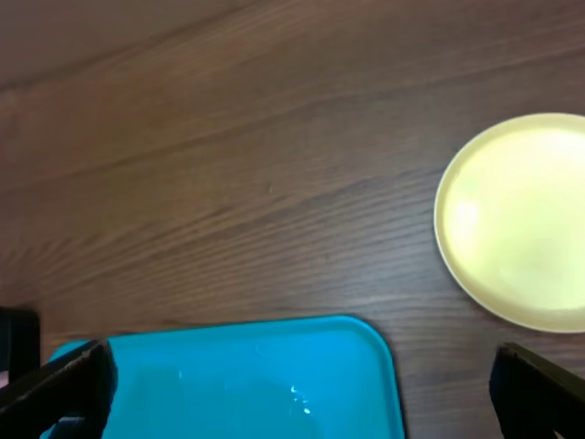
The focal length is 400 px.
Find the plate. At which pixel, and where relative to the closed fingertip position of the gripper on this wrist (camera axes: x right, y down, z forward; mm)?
(561,220), offset (236, -34, 247)

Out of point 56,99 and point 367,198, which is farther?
point 56,99

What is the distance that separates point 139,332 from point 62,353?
109 millimetres

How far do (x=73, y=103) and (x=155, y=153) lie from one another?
172 millimetres

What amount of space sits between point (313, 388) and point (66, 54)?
0.554 metres

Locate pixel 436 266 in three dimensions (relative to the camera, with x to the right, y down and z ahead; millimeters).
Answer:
(138, 45, 374)

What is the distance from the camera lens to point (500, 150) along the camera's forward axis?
0.359 m

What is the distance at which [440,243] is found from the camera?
351 mm

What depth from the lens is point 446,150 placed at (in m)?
0.390

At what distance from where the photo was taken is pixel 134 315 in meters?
0.469

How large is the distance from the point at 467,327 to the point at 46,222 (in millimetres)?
535

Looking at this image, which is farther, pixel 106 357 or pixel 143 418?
pixel 143 418

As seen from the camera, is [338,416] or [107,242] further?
[107,242]

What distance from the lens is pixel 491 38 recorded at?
0.396m

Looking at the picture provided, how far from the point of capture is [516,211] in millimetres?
355

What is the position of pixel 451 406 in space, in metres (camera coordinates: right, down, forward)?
(0.142, 0.167, 0.348)

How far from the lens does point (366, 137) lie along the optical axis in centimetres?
42.0

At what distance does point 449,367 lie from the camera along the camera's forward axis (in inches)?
13.95
